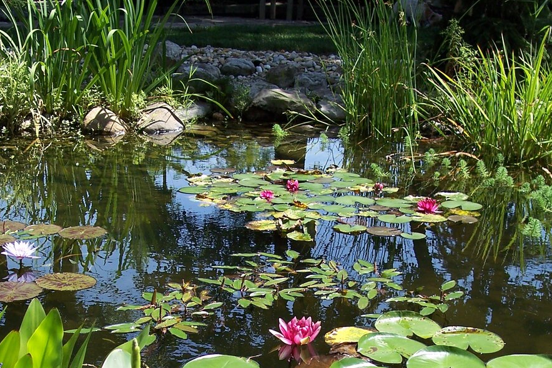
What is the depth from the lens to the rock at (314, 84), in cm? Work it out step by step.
Edge pixels: (294, 84), (328, 82)
Actual span across the view ≈ 35.0 cm
Apparent span = √((328 - 294)² + (84 - 82)²) = 34 px
Focal length ≈ 760 px
Distance = focal length · actual span / apparent span = 760 · 35.0 / 34 = 782.4 cm
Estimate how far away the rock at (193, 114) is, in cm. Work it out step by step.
Edge pixels: (177, 116), (210, 106)
Actual span across the view ≈ 34.1 cm
Apparent span = √((210 - 177)² + (116 - 106)²) = 34 px
Distance = focal length · actual span / apparent span = 760 · 34.1 / 34 = 762.2 cm
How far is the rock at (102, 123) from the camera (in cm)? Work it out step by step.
Edge pixels: (82, 124), (127, 130)
Actual span across the view ≈ 39.1 cm
Apparent span = √((127 - 82)² + (130 - 124)²) = 45 px
Distance = focal length · actual span / apparent span = 760 · 39.1 / 45 = 660.4 cm
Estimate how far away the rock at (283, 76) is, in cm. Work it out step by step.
Edge pixels: (264, 74), (297, 74)
Actual span across the view ≈ 35.7 cm
Apparent span = 297 - 264 = 33 px
Distance = focal length · actual span / apparent span = 760 · 35.7 / 33 = 822.2 cm
